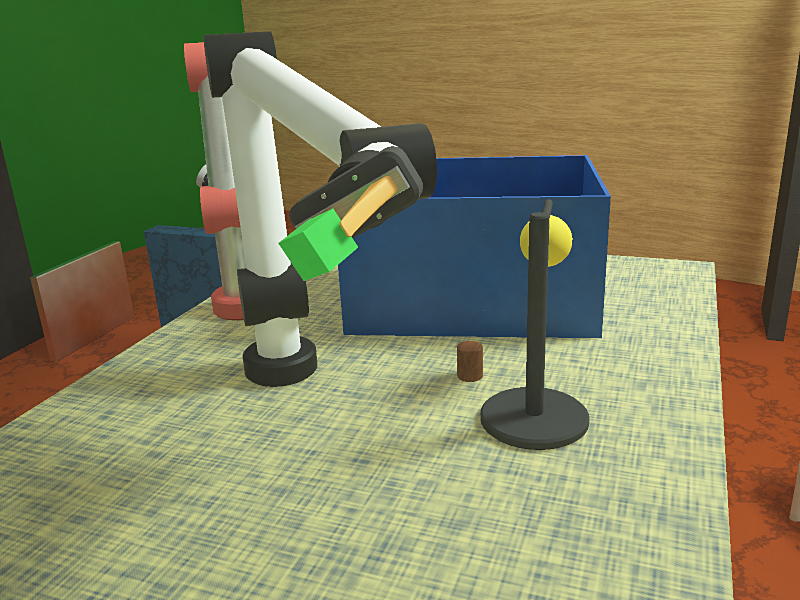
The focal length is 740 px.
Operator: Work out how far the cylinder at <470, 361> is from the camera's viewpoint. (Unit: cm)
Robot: 100
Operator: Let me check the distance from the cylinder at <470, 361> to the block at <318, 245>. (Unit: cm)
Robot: 50
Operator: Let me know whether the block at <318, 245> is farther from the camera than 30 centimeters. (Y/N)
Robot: Y
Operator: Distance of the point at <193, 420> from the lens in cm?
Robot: 95
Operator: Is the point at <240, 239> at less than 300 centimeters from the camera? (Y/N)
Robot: Y
